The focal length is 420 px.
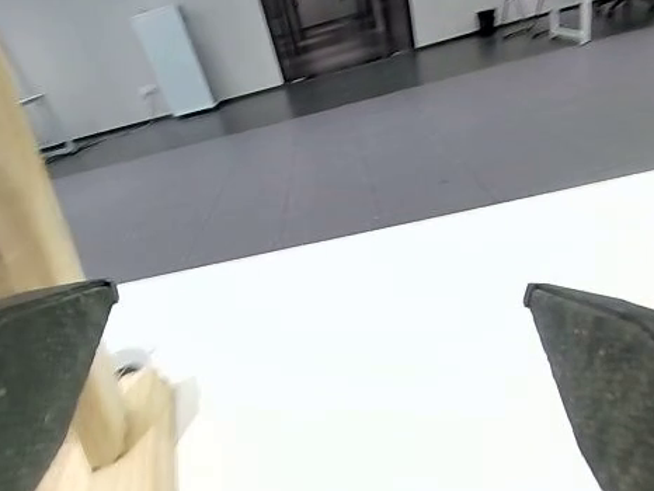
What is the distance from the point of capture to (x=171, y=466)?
226mm

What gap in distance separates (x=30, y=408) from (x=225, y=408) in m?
0.202

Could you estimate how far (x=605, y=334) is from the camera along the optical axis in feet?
0.236

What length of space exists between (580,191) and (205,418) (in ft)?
1.176

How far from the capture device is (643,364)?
0.207 feet

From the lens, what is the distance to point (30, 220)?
17.9 cm

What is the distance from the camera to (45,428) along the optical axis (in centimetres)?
7.2

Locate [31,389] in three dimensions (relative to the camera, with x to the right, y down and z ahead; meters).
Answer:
(-0.049, 0.024, 0.069)

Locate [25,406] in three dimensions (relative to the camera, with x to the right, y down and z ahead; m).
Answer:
(-0.049, 0.026, 0.068)

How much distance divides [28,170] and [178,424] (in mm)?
161

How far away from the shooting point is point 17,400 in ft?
0.216

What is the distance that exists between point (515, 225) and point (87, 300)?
34.4cm

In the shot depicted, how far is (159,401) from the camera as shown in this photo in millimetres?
271

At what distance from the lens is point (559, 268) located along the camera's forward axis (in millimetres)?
299

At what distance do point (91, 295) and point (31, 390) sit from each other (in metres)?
0.025

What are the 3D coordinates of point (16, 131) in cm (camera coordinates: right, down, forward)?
(-13.4, -4.9, 18.5)

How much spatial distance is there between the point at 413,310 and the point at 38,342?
0.254 metres

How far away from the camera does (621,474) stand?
67 millimetres
